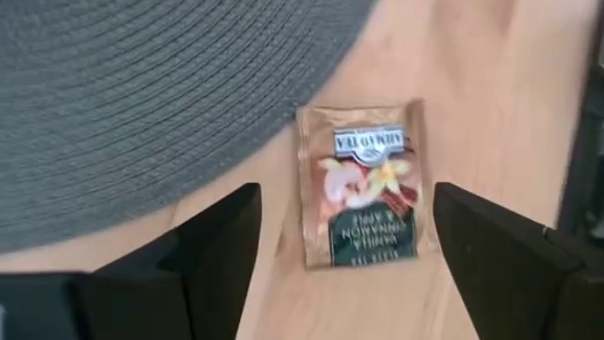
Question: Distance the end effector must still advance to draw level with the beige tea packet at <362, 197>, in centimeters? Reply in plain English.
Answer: 5.6 centimeters forward.

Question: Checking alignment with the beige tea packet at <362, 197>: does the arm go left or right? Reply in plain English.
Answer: Going by the photo, right.

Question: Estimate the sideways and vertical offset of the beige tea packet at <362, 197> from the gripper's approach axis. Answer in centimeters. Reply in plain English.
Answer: Move the gripper 1.1 centimeters right and 2.9 centimeters down.

